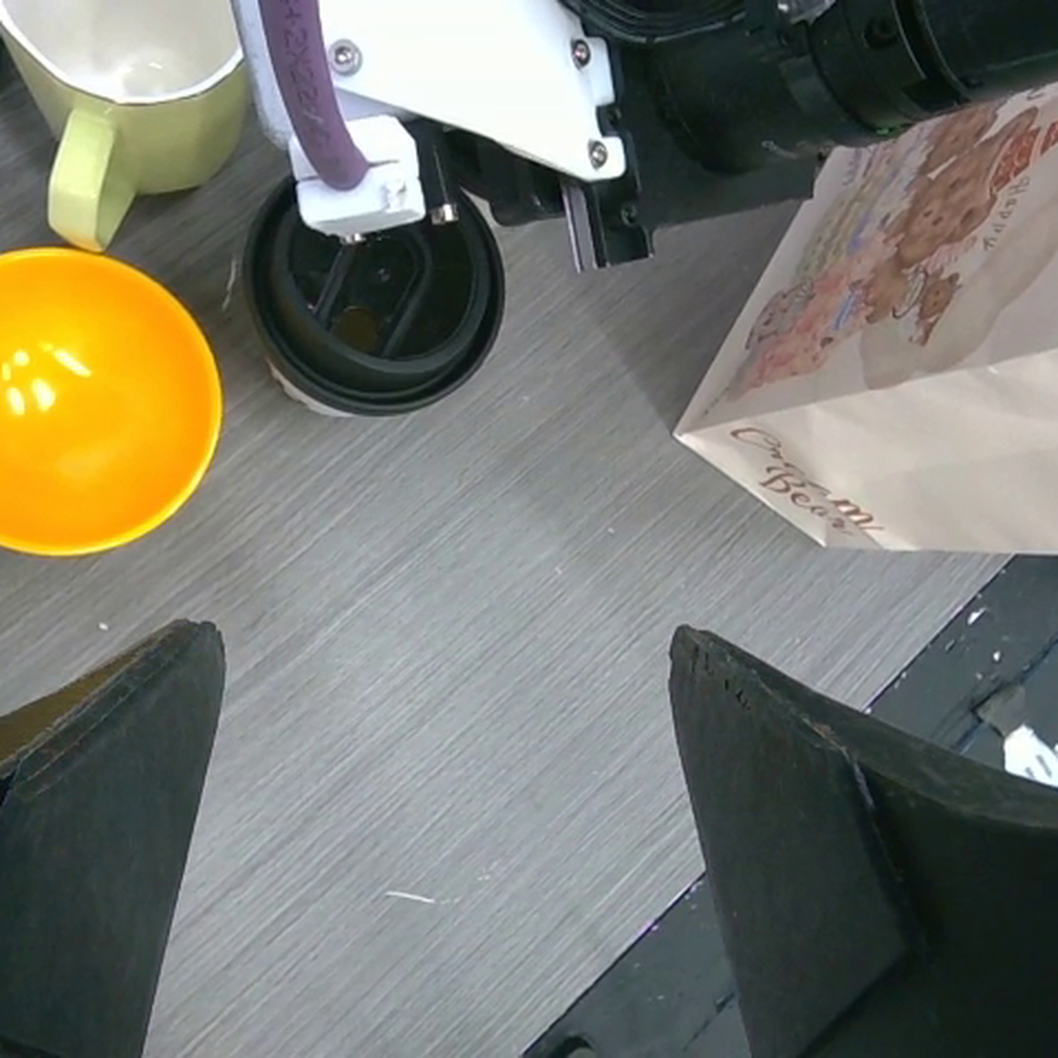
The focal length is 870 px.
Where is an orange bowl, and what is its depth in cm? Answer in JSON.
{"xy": [56, 402], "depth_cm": 34.2}
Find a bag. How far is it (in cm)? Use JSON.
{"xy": [937, 375], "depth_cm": 28.4}
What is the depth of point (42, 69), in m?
0.26
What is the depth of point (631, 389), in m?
0.44
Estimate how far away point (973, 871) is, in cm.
6.2
